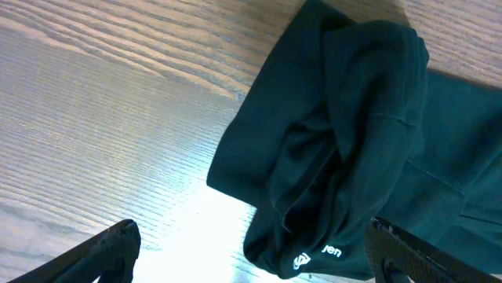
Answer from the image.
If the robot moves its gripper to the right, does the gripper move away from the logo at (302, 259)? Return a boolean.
false
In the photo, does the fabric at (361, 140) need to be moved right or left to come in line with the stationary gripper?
left
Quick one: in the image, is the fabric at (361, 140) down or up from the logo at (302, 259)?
up
